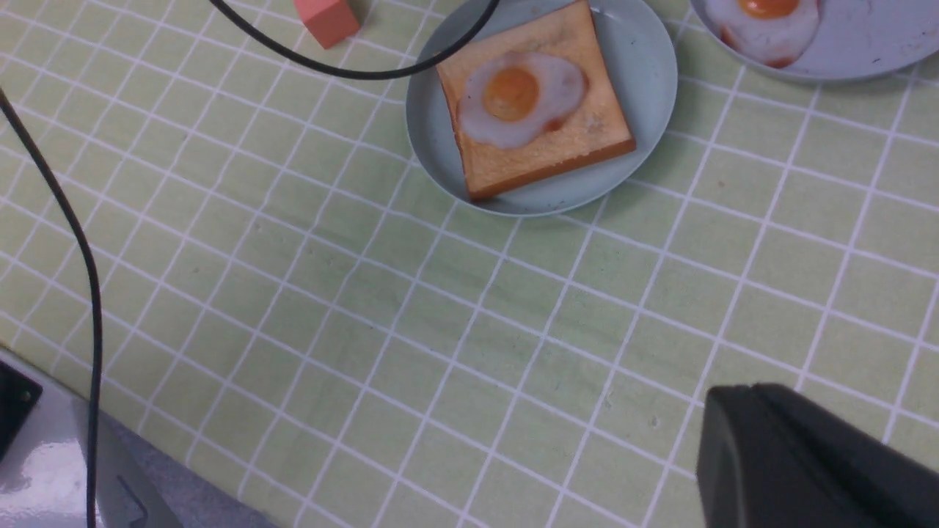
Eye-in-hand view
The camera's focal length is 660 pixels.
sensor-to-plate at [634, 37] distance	18 inches
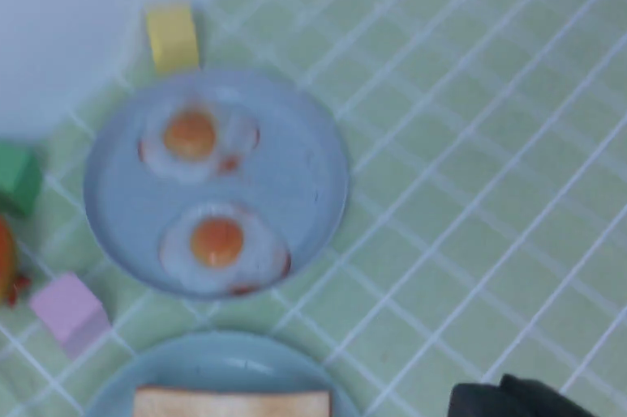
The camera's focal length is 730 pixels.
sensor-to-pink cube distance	18 inches
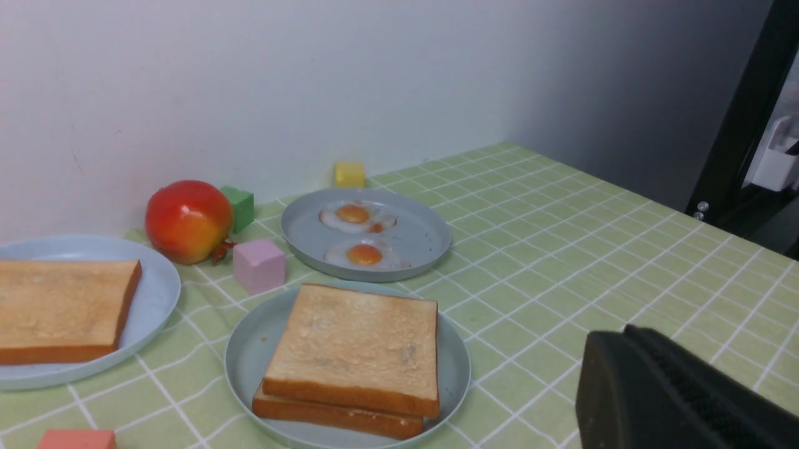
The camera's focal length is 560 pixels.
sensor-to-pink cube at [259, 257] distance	20 inches
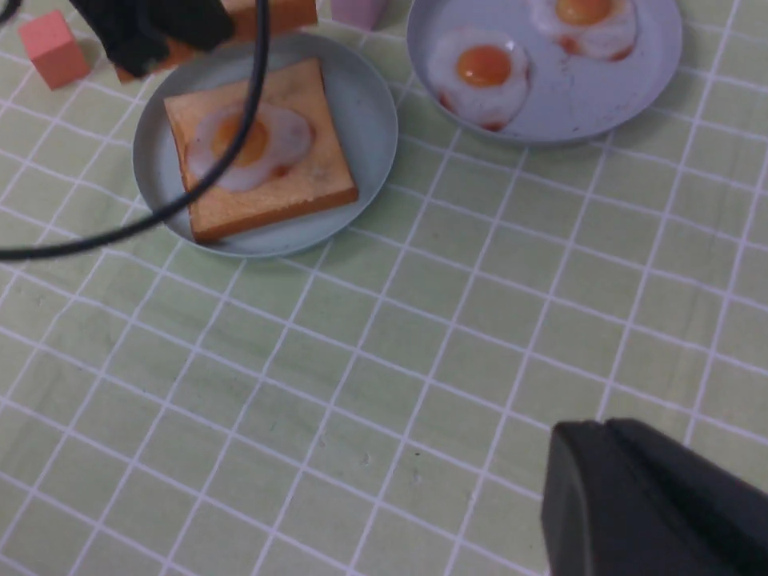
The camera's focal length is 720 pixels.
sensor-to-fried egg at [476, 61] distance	20 inches
